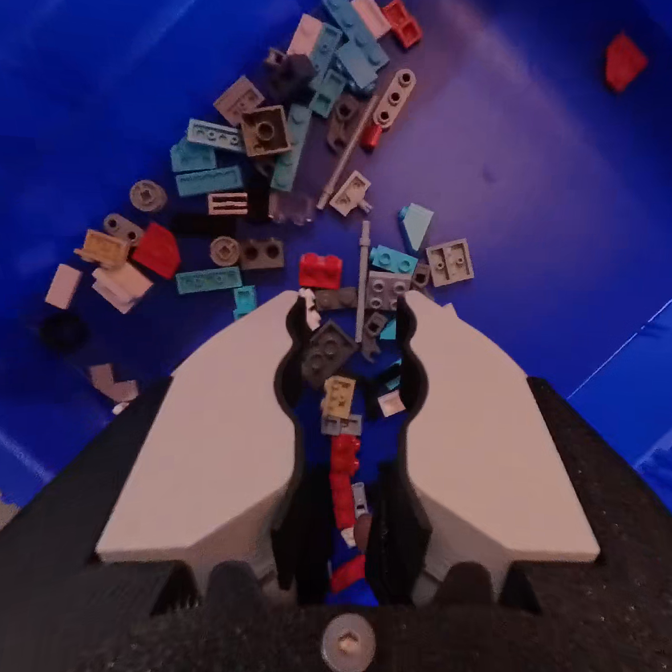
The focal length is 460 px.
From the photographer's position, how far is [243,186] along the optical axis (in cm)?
17.9

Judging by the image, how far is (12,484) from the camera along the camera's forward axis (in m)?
0.144

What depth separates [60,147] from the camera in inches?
5.28

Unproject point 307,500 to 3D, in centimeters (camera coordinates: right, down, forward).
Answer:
(-1.1, 6.7, 19.3)

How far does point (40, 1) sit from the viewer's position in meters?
0.099

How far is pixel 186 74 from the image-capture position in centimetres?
14.8

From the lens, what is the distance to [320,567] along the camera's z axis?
0.196m

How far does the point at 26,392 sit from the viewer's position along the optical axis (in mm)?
162

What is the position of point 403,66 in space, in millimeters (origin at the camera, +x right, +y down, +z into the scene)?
(27, -105, 173)

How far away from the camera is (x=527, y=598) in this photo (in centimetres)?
6.0

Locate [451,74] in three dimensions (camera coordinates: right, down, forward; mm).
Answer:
(46, -102, 173)

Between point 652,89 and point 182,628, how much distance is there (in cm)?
22.9

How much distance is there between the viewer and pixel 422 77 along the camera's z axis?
17.3 cm
